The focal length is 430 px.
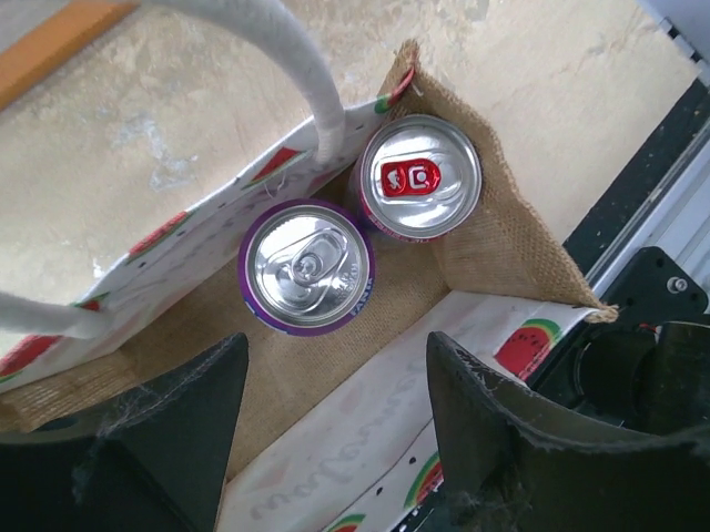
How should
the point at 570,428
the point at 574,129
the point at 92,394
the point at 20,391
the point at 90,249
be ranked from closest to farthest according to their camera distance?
the point at 570,428, the point at 20,391, the point at 92,394, the point at 90,249, the point at 574,129

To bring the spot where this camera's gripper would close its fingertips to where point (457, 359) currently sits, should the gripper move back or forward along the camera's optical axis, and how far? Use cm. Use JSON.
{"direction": "back", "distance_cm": 3.5}

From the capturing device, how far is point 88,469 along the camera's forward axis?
0.194ft

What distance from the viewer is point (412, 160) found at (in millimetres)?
176

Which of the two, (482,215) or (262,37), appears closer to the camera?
(262,37)

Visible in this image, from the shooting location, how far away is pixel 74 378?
20.4 cm

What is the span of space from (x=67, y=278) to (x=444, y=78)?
298 millimetres

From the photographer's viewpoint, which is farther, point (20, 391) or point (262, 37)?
point (20, 391)

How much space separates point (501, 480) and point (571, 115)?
0.34m

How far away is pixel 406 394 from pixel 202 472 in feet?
0.45

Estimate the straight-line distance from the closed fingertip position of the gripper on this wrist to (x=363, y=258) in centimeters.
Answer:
5.4

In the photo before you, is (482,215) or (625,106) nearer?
(482,215)

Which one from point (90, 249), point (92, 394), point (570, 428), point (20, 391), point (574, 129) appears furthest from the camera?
point (574, 129)

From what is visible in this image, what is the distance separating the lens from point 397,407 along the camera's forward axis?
22.1cm

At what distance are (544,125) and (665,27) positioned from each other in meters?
0.14

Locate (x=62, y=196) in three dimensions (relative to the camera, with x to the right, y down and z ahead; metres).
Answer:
(-0.195, -0.048, 0.280)

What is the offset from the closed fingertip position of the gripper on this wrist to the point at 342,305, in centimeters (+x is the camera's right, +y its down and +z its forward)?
(0.0, -0.9, 4.4)

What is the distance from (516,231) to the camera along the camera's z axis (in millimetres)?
182

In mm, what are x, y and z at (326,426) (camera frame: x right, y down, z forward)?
(-21, 95, 262)

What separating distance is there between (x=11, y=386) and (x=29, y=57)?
21.1 centimetres

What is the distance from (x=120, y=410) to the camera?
0.264 ft

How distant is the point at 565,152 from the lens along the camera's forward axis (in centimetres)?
33.6

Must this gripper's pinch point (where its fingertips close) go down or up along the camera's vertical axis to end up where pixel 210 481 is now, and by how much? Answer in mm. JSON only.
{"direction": "down", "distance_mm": 29}

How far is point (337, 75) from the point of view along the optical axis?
31.0cm

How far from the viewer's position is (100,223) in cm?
28.3

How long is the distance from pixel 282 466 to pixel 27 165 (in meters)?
0.25

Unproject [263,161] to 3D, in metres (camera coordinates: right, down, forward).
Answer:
(-0.035, -0.039, 0.155)
